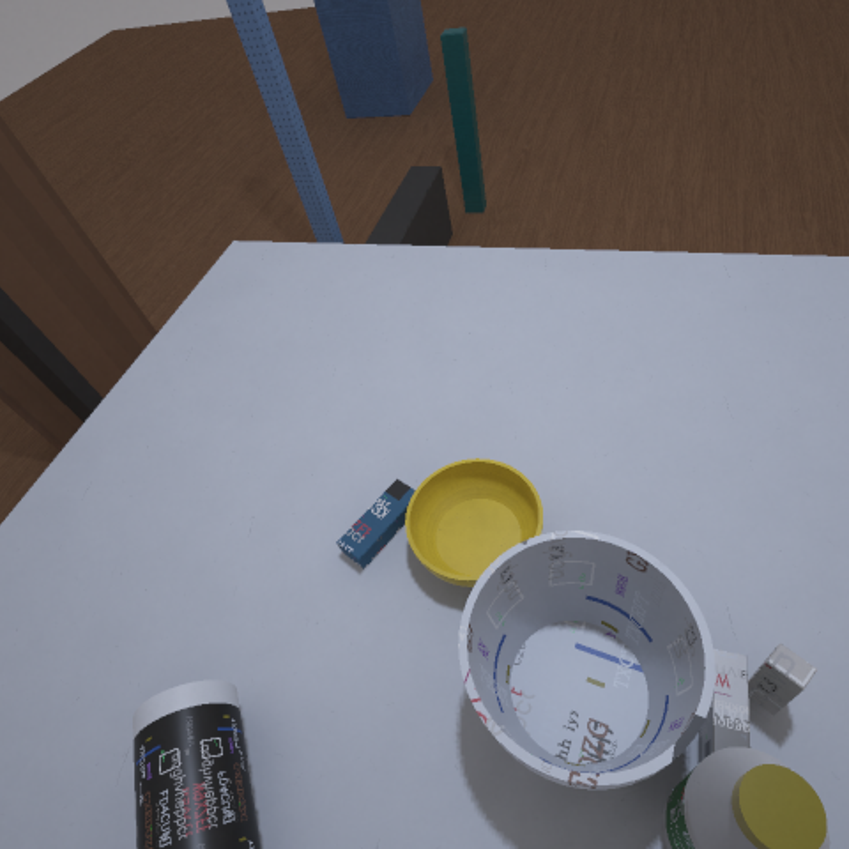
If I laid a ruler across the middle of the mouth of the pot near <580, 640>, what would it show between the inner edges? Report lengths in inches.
4.8
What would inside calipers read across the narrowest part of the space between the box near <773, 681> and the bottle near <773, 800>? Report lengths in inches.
1.9
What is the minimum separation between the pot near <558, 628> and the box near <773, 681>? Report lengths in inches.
1.4
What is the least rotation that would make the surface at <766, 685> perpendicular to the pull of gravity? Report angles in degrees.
90
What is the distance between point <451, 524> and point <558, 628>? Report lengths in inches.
4.5
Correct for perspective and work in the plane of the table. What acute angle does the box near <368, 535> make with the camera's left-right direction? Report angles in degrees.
49
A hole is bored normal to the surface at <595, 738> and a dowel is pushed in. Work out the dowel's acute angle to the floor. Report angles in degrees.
90
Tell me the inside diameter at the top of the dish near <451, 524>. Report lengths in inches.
3.8
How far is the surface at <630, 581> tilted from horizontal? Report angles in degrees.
82
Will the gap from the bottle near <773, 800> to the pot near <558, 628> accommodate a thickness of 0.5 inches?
No.
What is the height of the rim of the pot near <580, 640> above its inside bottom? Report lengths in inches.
3.5
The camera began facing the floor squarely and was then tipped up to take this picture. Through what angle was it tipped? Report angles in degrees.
41
